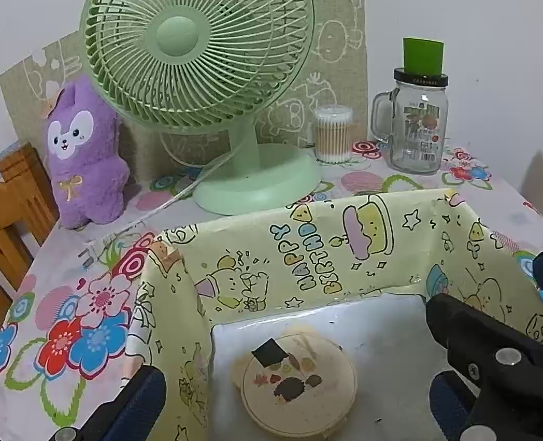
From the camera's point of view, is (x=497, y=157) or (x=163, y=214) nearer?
(x=163, y=214)

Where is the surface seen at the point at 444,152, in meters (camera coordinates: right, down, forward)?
(0.282, -0.125, 0.469)

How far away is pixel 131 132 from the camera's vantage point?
0.465 meters

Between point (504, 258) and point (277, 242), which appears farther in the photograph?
point (277, 242)

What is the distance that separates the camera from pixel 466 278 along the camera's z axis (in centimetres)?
16.9

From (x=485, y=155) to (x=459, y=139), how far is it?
8.9 cm

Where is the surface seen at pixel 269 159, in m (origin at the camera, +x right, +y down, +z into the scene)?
(-0.003, -0.084, 0.433)

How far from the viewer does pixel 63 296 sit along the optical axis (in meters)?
0.305

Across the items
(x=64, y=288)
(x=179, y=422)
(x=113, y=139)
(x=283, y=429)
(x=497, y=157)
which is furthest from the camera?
(x=497, y=157)

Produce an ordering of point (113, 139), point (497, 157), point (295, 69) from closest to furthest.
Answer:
point (295, 69) < point (113, 139) < point (497, 157)

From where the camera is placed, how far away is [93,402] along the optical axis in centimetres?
19.4

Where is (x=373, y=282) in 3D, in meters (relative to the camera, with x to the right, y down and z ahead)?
(0.073, 0.043, 0.218)

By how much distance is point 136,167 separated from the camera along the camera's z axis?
0.499 m

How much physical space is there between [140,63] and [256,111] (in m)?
0.121

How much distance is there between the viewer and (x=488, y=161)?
0.569 metres

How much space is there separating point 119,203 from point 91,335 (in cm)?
21.9

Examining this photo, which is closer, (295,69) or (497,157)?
(295,69)

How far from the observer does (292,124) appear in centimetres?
50.2

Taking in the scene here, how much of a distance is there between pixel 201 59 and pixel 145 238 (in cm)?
22.1

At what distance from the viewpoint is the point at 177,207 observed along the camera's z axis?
41.7 centimetres

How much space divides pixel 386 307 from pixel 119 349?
22.5 centimetres

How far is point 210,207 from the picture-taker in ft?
1.281

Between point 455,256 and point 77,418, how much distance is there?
30.7 cm
